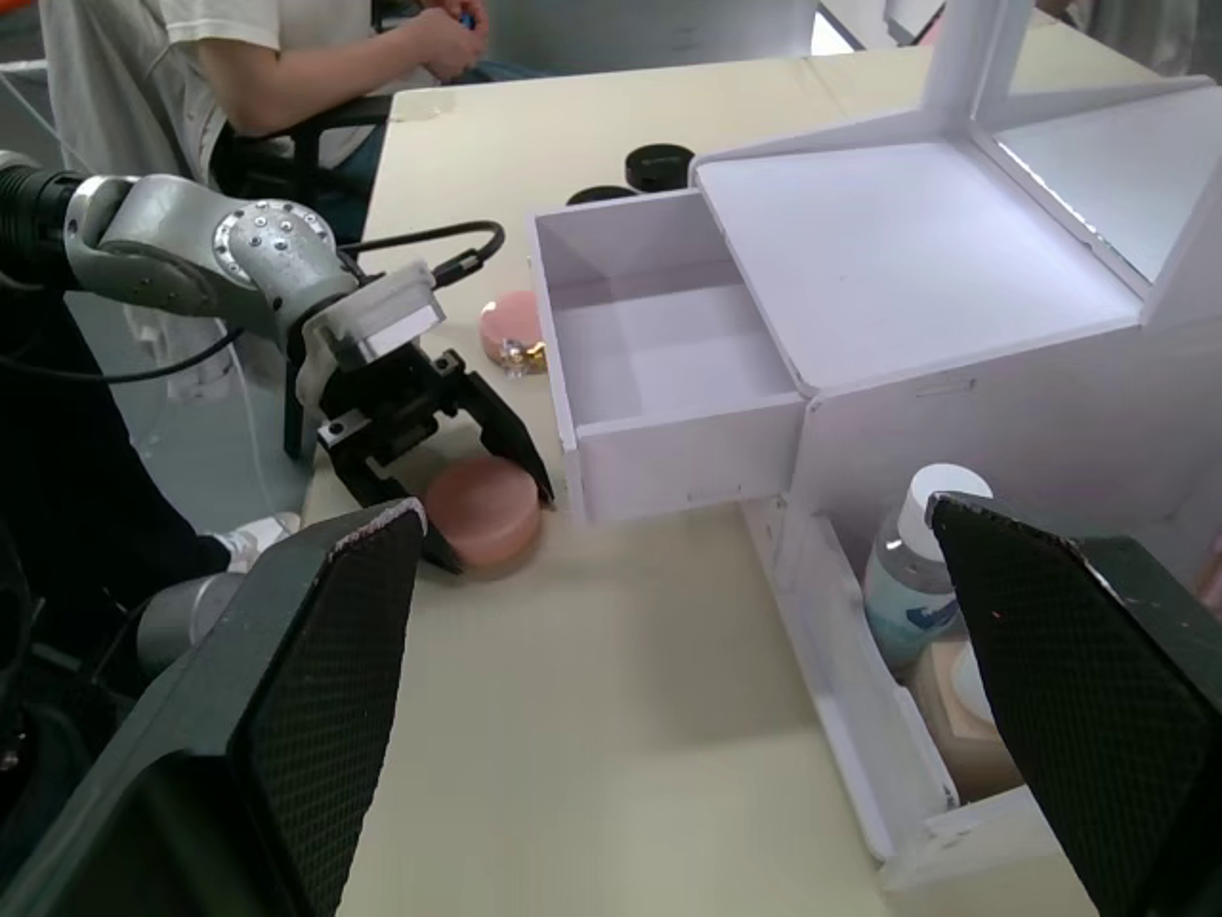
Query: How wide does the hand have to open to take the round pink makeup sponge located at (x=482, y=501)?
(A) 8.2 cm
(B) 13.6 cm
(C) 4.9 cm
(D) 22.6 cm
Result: (C)
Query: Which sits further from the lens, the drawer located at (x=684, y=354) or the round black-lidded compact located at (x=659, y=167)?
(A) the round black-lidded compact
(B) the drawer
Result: (A)
